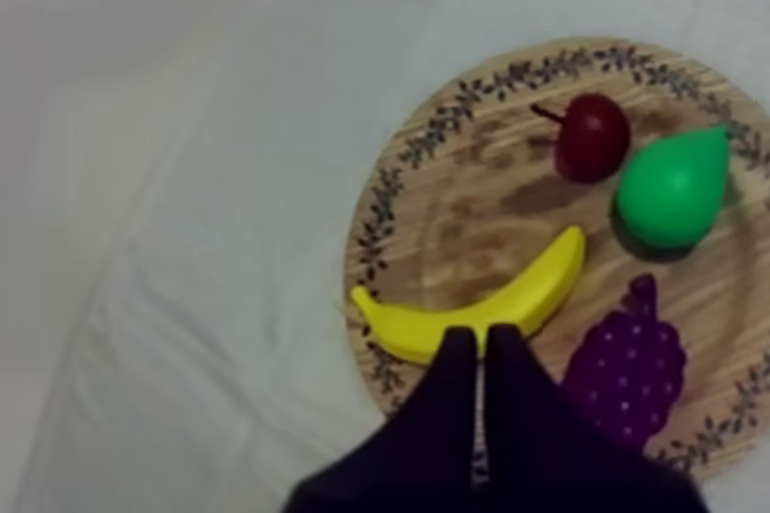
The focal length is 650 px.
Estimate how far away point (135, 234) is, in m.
0.54
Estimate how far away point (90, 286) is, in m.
0.53
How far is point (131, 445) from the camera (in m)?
0.48
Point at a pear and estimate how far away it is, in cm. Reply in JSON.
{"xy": [674, 188], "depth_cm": 36.1}
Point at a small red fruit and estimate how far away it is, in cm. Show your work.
Position in the image: (589, 136)
Endpoints: (576, 96), (599, 180)
Apparent span = sqrt((599 - 576)^2 + (180 - 96)^2) = 87 px
True span: about 5.8 cm
Distance from the camera = focal length * true span / apparent span = 650 * 5.8 / 87 = 43.3 cm
